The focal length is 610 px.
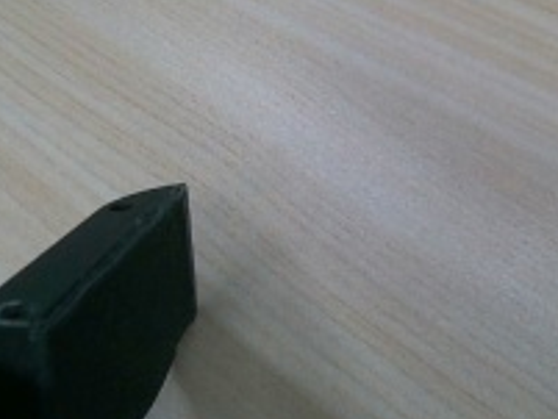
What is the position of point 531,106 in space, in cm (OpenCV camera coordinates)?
(5.0, -2.0, 11.2)

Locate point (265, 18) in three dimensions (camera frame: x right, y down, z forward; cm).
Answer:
(-0.3, -4.2, 13.2)

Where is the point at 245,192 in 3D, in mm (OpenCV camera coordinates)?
(-6, -3, 114)

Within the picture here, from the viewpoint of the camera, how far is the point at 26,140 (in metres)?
0.127

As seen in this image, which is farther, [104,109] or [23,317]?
[104,109]

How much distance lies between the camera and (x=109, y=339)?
0.068 metres

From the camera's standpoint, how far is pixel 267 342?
4.02 inches

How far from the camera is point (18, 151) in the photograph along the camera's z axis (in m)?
0.126

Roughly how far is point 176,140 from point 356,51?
0.041m

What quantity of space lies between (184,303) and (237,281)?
11mm

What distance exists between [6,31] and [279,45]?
59 millimetres

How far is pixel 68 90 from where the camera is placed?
13.1 centimetres

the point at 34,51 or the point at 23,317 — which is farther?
the point at 34,51

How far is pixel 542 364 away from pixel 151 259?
6.2 cm

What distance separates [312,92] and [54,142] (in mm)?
51

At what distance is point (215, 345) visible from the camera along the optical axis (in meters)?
0.104

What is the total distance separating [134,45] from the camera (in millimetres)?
133

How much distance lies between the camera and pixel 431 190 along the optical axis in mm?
108

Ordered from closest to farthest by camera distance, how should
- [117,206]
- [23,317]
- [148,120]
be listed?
[23,317]
[117,206]
[148,120]

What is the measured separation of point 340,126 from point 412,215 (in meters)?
0.023

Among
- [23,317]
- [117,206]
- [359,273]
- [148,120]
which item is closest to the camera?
[23,317]

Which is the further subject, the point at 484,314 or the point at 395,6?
the point at 395,6

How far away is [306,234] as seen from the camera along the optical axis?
10.9 cm
